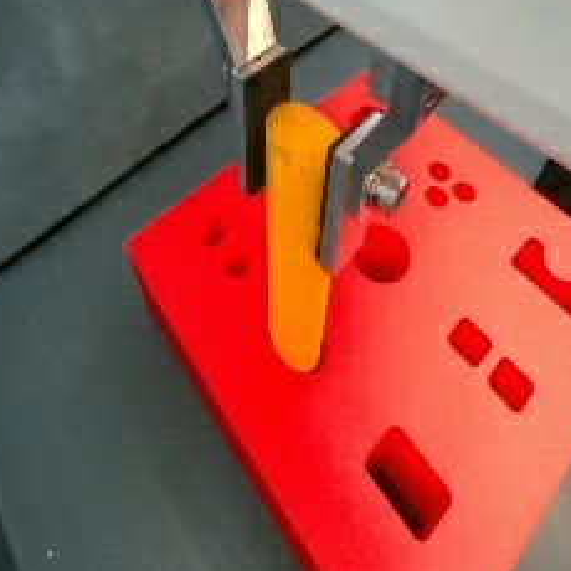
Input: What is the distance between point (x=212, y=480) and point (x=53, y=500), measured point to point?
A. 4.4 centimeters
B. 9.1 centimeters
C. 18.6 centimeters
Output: B. 9.1 centimeters
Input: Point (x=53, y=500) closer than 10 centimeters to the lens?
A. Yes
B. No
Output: B. No
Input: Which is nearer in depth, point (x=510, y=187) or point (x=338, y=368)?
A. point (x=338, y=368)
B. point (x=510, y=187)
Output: A. point (x=338, y=368)
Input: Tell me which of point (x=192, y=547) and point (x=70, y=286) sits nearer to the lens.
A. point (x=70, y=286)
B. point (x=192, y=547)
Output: B. point (x=192, y=547)
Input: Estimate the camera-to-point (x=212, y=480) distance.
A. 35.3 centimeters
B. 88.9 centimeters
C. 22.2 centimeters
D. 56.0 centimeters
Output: C. 22.2 centimeters
